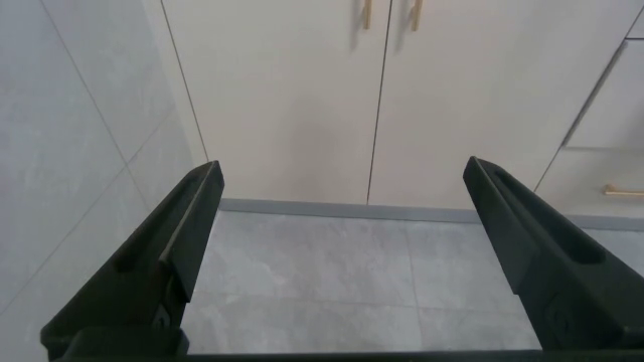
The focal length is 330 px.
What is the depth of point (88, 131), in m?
0.462
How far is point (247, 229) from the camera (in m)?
1.001
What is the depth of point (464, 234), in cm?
98.6
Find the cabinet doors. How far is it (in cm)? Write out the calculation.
Position in the image: (292, 91)
Edge pixels: (192, 102), (377, 102)
Size in the image = 377 - 192 = 185 px
Real size ≈ 40.6 cm
Distance from the camera = focal length × real size / size in the image = 330 × 40.6 / 185 = 72.4 cm
